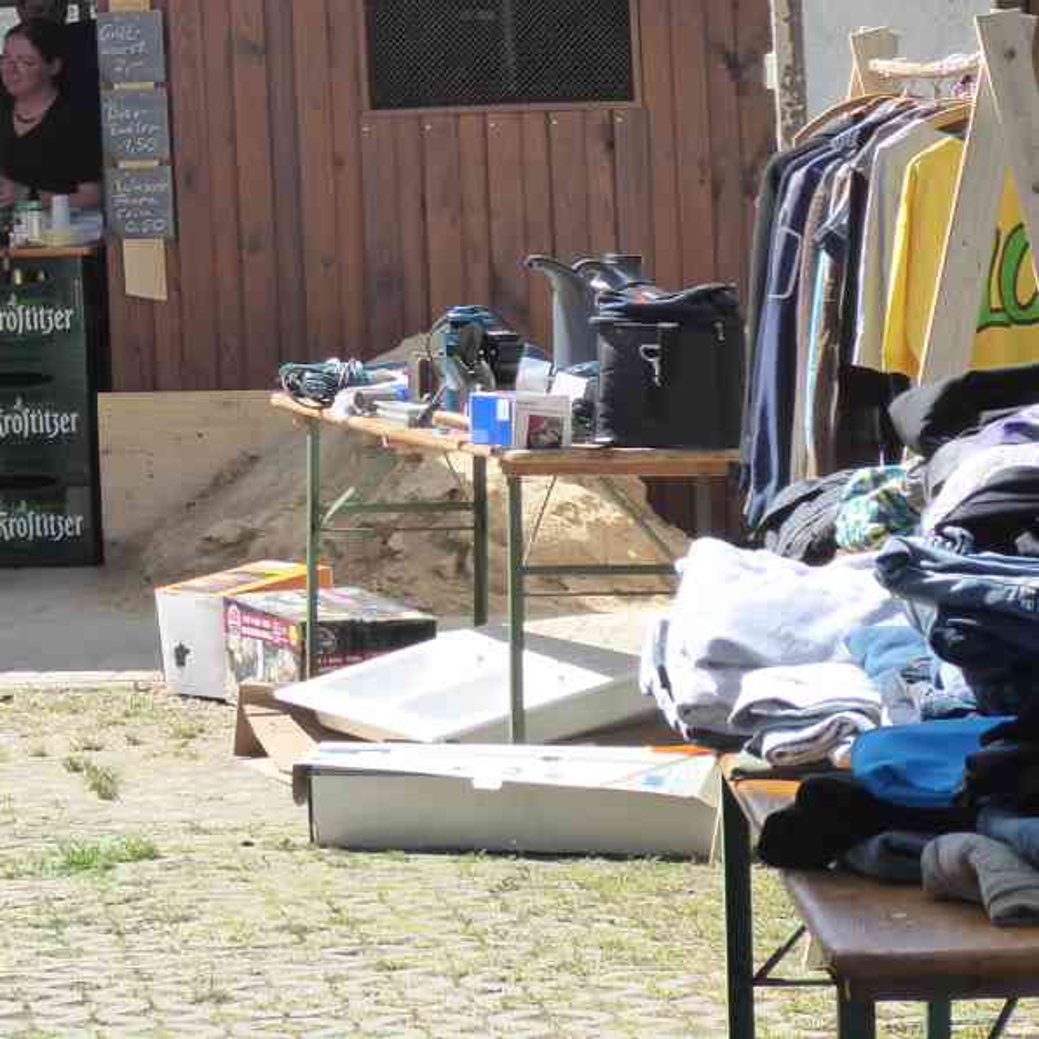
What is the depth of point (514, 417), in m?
14.444
